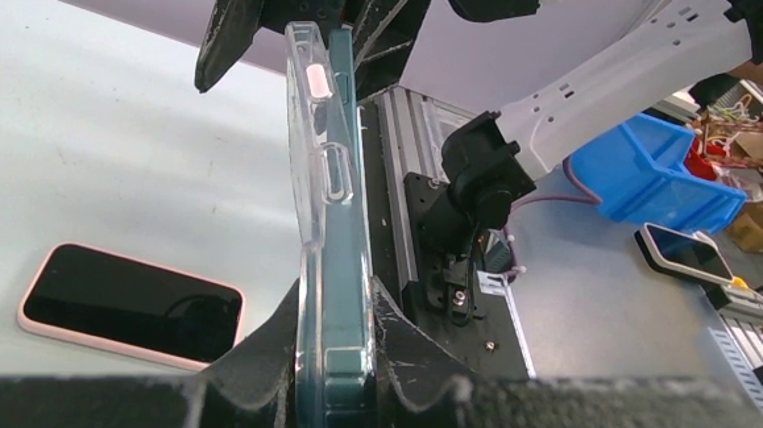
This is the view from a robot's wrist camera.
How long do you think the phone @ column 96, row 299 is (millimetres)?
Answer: Lengthwise, the phone @ column 96, row 299 comes in at around 152mm.
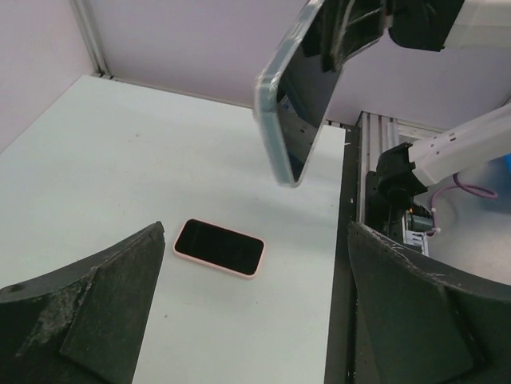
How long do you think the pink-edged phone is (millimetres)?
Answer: Lengthwise, the pink-edged phone comes in at around 148mm.
